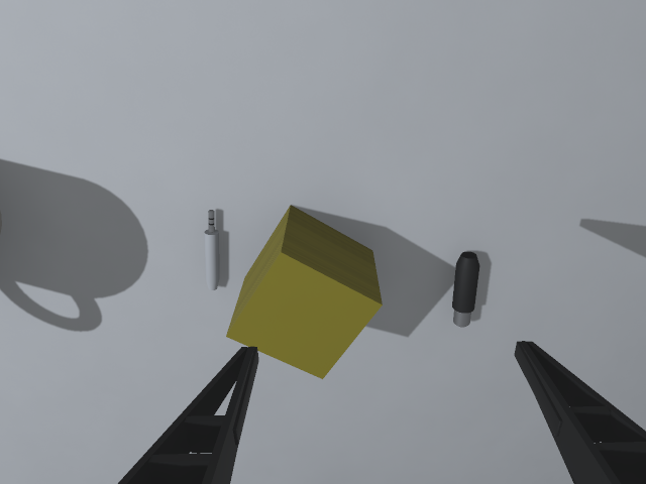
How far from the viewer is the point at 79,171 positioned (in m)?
0.264

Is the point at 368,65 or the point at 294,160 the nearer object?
the point at 368,65

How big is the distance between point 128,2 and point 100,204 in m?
0.111

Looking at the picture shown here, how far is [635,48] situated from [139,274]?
0.312m

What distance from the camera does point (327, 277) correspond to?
224 mm

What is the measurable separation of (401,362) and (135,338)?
185 millimetres

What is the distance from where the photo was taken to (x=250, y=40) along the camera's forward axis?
0.756 ft

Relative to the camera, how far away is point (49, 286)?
0.983 feet

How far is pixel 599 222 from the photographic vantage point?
0.272 meters

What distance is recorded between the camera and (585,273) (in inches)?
11.40

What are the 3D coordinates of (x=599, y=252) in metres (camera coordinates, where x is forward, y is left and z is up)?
(0.282, -0.180, -0.007)

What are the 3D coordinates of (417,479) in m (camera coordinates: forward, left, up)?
(0.386, -0.082, -0.205)

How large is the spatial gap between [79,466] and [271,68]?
13.68 inches

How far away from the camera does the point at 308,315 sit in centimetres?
23.5

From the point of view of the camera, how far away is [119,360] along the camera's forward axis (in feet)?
1.073

